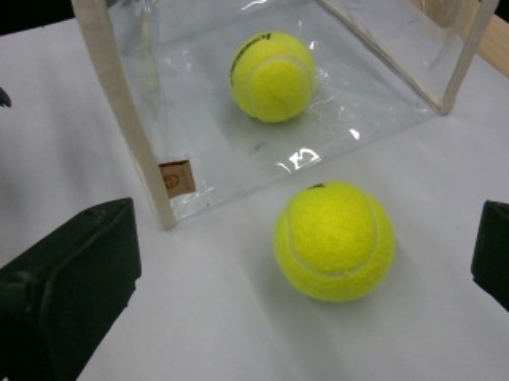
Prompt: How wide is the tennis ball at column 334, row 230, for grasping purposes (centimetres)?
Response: 6.1 centimetres

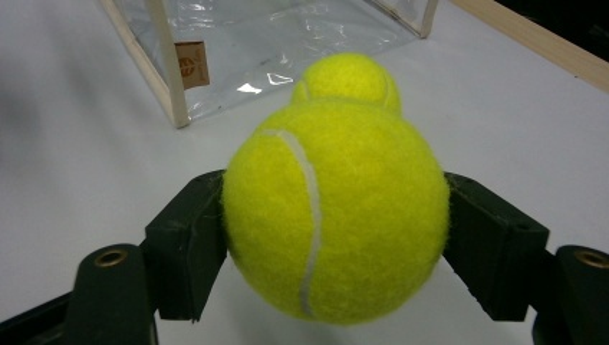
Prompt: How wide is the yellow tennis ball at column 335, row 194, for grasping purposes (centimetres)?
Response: 5.0 centimetres

